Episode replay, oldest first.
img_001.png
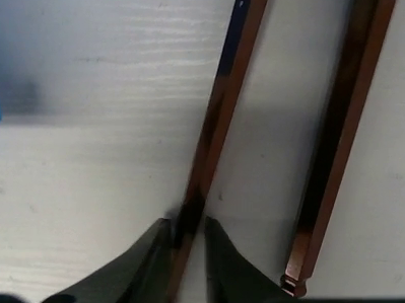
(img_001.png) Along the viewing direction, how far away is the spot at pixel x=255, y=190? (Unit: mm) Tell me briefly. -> Estimated at 137 millimetres.
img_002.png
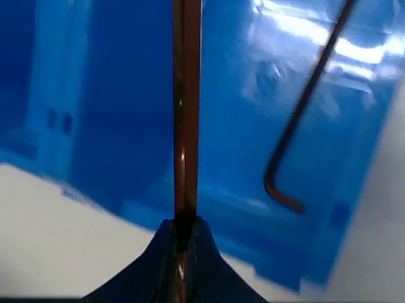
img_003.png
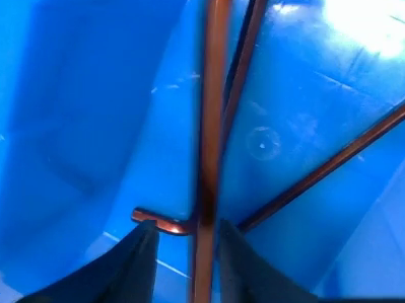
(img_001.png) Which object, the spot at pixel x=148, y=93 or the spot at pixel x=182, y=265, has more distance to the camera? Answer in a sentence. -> The spot at pixel x=182, y=265 is deeper.
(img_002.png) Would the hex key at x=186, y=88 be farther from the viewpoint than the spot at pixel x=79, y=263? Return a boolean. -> false
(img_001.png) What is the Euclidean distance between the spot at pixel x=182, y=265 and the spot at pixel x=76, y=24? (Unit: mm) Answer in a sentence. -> My estimate is 96 millimetres.
